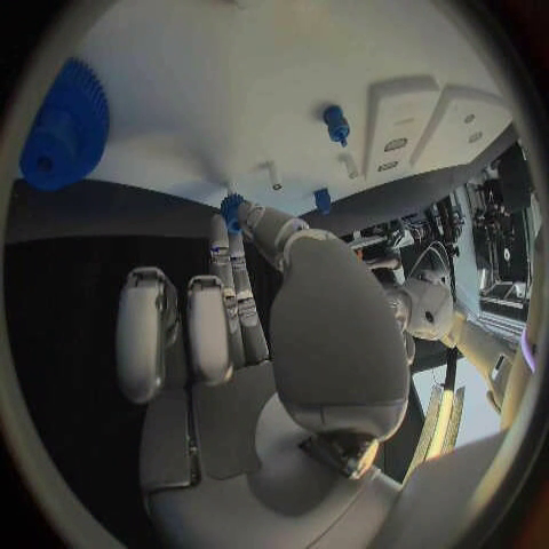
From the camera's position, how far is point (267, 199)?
0.180 metres

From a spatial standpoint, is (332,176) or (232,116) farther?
(332,176)

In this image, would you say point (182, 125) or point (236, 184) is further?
point (236, 184)

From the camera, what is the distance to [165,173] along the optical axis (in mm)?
90

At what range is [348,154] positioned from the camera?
12.1 centimetres

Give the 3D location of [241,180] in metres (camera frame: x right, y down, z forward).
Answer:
(-0.026, -0.070, 0.131)

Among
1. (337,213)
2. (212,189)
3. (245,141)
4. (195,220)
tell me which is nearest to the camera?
(245,141)

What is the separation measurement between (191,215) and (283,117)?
0.145 m

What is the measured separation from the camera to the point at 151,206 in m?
0.125

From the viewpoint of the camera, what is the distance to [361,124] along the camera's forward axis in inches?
3.30

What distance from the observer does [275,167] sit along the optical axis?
0.398 ft

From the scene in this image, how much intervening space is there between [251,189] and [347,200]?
0.181 m

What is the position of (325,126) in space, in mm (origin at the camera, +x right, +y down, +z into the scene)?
(40, -86, 88)

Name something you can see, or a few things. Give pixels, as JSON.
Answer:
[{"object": "large blue gear", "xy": [64, 127]}]

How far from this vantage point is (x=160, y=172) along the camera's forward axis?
87 mm

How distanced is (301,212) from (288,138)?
0.154 m

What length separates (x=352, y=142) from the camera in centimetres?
10.4
